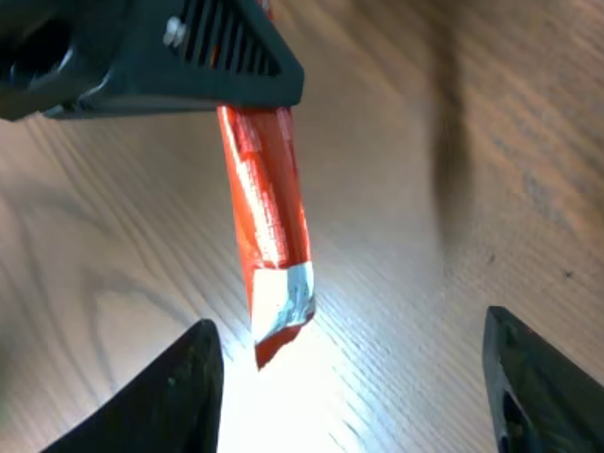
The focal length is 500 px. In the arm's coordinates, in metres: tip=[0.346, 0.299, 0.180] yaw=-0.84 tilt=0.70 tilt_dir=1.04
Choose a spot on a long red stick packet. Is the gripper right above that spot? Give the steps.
Long red stick packet: at (257, 129)
Going straight down, the gripper lands at: (429, 314)
Gap right in the image: about -0.041 m
Gap up in the image: about 0.064 m
Image right, in the arm's axes = (cos(yaw), sin(yaw)) = (cos(-0.84), sin(-0.84)) = (0.667, -0.745)
Image up, in the arm's axes = (-sin(yaw), cos(yaw)) = (0.745, 0.667)
Move = gap right * image right + gap up * image up = -0.041 * (0.667, -0.745) + 0.064 * (0.745, 0.667) = (0.020, 0.073) m
Goal = tip + move = (0.346, 0.299) + (0.020, 0.073) = (0.366, 0.372) m
Length of the move = sqrt(0.020^2 + 0.073^2) = 0.076 m
Lined up (within 0.02 m)? 0.076 >= 0.02, so no
